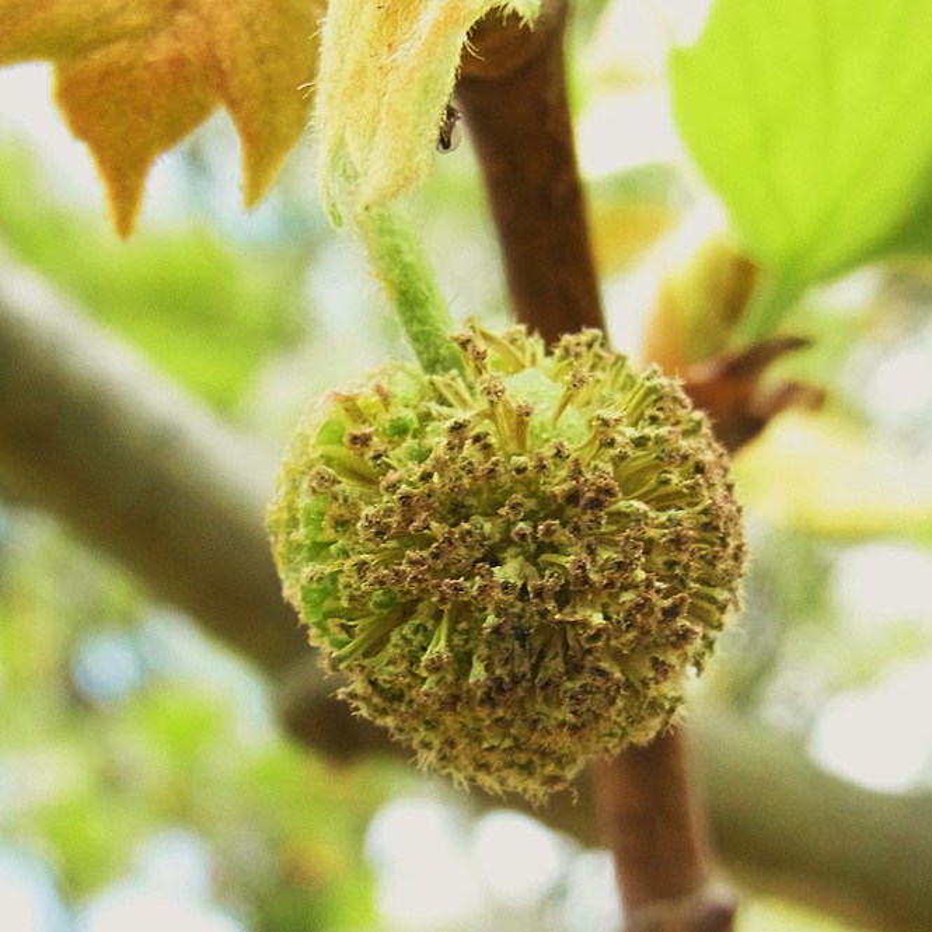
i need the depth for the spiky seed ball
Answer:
~4.9 centimeters
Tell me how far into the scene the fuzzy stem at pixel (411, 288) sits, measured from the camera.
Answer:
~5.0 centimeters
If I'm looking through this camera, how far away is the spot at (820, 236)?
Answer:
~6.4 centimeters
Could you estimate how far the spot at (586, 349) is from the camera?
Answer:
~5.2 centimeters
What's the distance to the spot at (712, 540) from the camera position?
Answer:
~5.1 centimeters
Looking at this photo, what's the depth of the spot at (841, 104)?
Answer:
~5.9 centimeters
